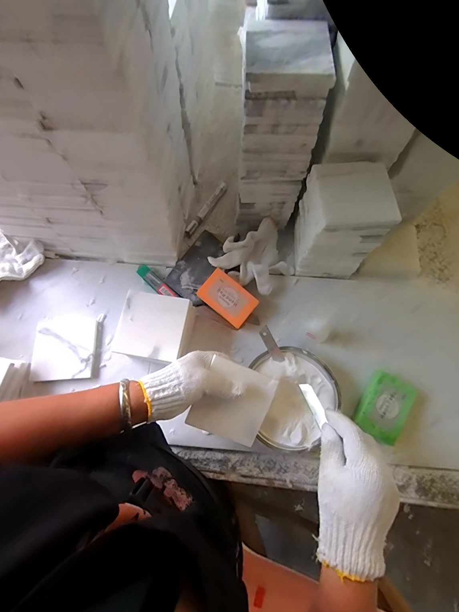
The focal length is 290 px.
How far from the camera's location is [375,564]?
0.862 feet

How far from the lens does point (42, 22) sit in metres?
0.217

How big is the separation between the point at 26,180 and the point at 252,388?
41.1 centimetres

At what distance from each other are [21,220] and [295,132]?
45.3cm

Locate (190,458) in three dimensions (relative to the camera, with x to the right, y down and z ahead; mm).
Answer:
(-61, 241, 454)

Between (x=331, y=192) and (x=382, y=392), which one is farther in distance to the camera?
(x=382, y=392)

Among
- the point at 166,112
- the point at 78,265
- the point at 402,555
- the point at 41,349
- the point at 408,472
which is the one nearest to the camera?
the point at 166,112

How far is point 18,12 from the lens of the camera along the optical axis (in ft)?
0.690

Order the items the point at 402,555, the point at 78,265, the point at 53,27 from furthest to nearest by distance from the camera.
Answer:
the point at 402,555 > the point at 78,265 > the point at 53,27

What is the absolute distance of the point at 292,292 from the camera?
1.752ft

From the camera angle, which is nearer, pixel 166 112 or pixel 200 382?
pixel 200 382

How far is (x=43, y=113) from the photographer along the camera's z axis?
0.293 meters

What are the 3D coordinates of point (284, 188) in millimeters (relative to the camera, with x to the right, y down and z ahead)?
(92, -198, 483)

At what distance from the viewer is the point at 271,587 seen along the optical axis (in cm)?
53.4

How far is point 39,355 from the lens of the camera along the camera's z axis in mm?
491

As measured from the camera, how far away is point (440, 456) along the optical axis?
45.0 centimetres

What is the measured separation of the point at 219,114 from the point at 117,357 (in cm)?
62.2

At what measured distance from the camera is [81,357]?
490 mm

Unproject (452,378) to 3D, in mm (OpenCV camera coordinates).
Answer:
(365, 119, 472)

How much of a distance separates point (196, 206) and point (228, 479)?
0.519 meters

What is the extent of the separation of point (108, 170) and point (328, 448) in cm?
42.9

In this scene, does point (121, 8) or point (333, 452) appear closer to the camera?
point (121, 8)

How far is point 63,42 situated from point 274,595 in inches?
32.34
